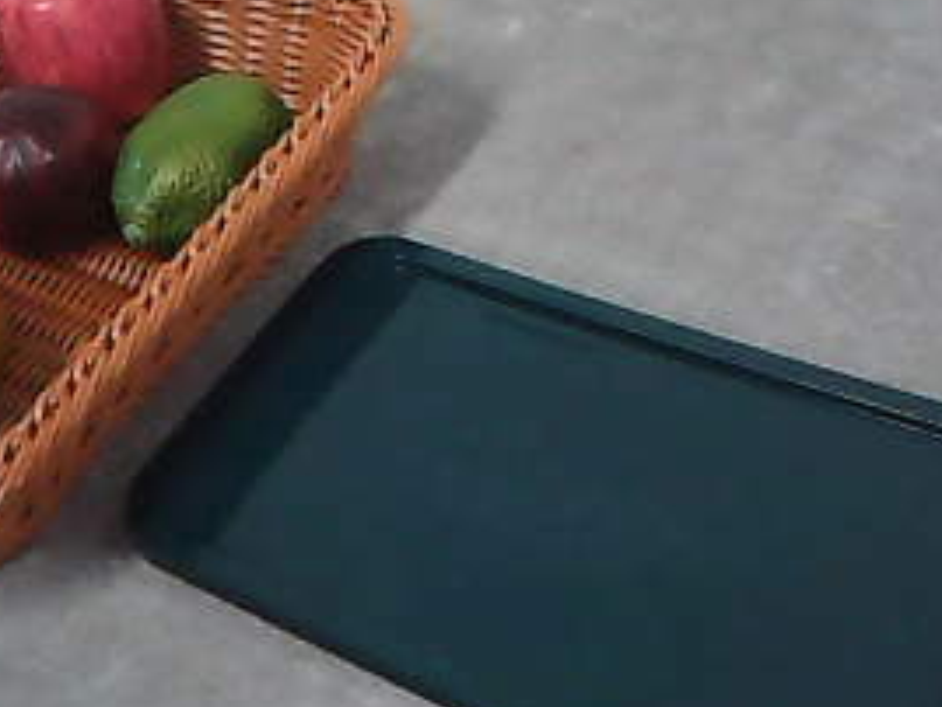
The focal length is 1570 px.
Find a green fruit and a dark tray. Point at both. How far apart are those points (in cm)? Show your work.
Green fruit: pixel (197, 148), depth ~ 56.3 cm
Dark tray: pixel (618, 544), depth ~ 48.0 cm
Offset across the image ~ 18.8 cm
Depth offset = 56.3 - 48.0 = 8.3 cm
Distance = sqrt(offset across the image**2 + depth offset**2) = sqrt(18.8**2 + 8.3**2) = 20.6 cm
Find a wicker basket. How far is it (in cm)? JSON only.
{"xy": [264, 208], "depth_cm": 53.2}
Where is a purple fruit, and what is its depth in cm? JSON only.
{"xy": [36, 148], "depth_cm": 57.3}
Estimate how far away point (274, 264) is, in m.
0.599
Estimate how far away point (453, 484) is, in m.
0.508
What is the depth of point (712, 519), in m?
0.480
